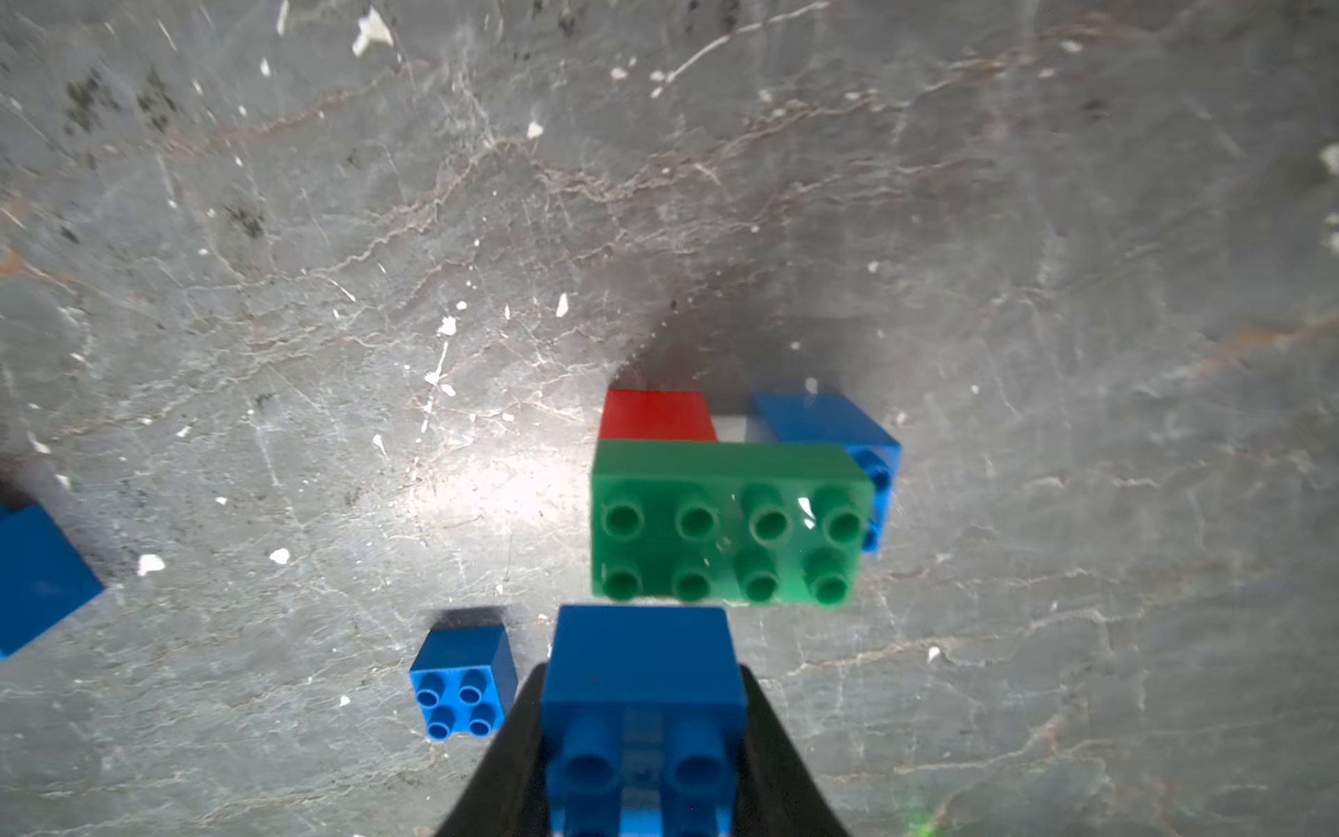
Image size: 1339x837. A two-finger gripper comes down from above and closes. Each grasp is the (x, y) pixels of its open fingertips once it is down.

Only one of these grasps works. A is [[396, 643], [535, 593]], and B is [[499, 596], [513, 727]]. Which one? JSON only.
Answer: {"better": "B", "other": "slips"}

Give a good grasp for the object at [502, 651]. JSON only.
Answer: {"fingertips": [[406, 674], [536, 665]]}

